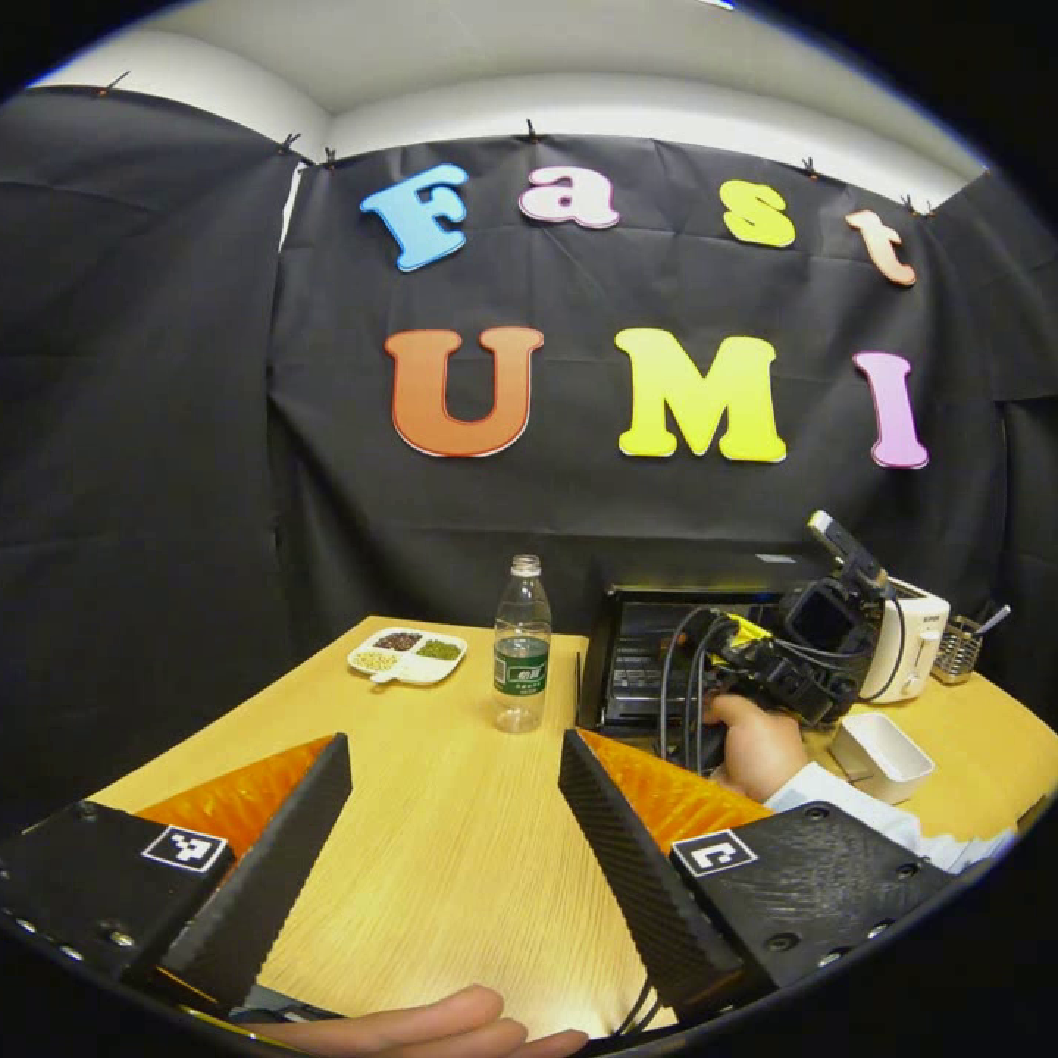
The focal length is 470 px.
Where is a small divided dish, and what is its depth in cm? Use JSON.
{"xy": [391, 659], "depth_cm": 64.3}
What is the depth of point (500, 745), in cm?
45.0
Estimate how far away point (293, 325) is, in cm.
84.9
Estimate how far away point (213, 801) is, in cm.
8.7
